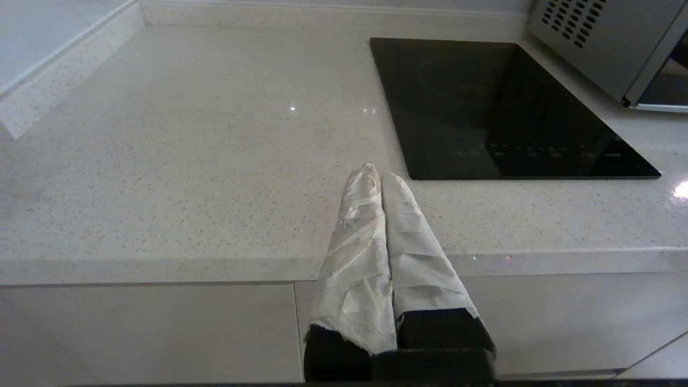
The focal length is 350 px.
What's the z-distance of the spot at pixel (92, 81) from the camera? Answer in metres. 0.521 m or so.
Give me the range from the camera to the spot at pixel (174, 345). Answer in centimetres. About 37.2 cm from the camera.
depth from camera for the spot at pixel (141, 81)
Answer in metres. Approximately 0.530 m.
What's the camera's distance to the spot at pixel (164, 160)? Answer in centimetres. Approximately 39.9 cm.
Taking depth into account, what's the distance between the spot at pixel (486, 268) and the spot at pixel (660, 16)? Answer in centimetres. Estimated: 43.9 cm.
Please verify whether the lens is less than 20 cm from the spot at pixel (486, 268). no
